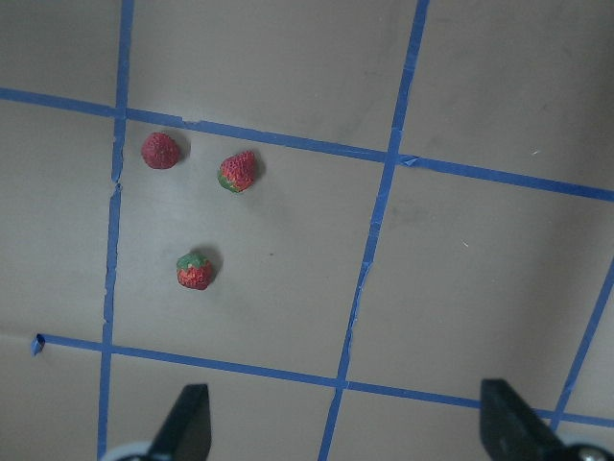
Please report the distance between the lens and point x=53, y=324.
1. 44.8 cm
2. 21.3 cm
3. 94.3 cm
1.
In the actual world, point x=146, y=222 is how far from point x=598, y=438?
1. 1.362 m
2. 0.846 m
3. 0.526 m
3.
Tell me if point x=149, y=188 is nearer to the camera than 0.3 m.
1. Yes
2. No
2.
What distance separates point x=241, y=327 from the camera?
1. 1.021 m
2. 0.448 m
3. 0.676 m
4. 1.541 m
2.
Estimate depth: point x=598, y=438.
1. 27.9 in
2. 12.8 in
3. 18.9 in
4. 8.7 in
3.
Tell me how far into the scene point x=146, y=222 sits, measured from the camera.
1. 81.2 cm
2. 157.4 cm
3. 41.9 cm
3.
